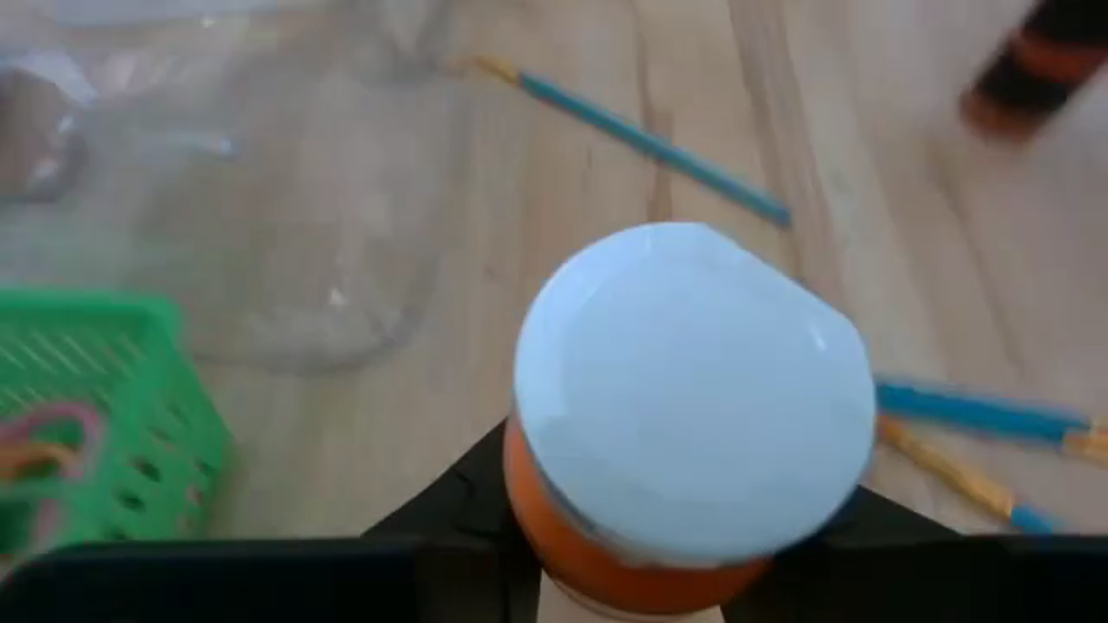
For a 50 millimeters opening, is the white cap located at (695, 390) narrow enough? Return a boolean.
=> true
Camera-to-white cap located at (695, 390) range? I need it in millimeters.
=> 55
